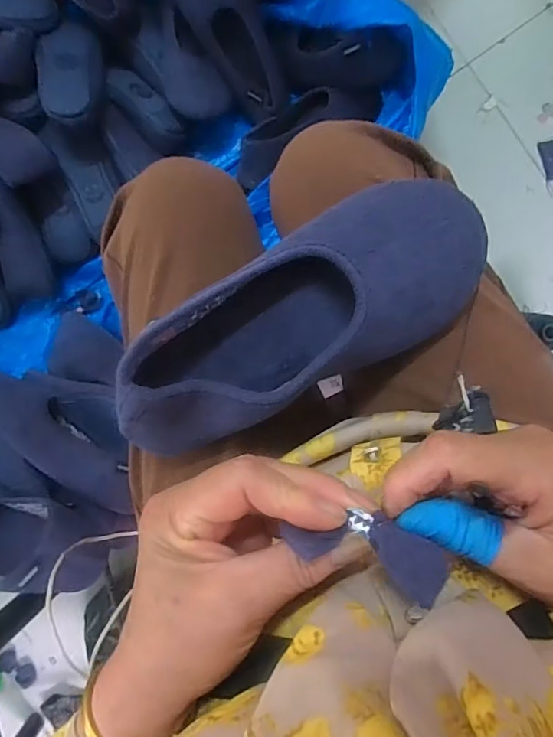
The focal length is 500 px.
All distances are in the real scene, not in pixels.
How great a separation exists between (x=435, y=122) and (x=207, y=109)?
14.50 inches

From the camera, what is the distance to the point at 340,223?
29.6cm

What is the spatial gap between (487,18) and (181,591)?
95.5 cm

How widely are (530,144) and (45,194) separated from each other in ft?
2.505

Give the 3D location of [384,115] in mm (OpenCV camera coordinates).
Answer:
(153, -359, 697)

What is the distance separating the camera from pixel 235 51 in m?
0.721

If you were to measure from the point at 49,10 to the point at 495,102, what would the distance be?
0.689 m

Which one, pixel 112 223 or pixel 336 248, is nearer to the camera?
pixel 336 248

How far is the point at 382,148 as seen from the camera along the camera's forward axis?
1.229 ft

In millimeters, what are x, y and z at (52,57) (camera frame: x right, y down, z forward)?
(-317, -440, 704)

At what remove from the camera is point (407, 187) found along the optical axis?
302 mm

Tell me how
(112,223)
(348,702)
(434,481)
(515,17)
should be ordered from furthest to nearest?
(515,17) > (112,223) > (434,481) > (348,702)

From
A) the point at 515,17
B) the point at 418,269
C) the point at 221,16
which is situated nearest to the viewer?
the point at 418,269

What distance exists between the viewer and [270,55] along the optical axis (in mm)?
747

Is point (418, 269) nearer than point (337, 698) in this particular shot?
No

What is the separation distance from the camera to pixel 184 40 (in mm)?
760

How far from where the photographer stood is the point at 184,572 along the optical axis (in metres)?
0.204

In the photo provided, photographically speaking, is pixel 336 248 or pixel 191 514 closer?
pixel 191 514

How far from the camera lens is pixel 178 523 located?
20.6cm

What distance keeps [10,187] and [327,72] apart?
486mm

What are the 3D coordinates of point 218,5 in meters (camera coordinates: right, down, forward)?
(-0.080, -0.506, 0.689)

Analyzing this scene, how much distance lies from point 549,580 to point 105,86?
82.0cm

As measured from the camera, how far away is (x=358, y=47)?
66.6 cm
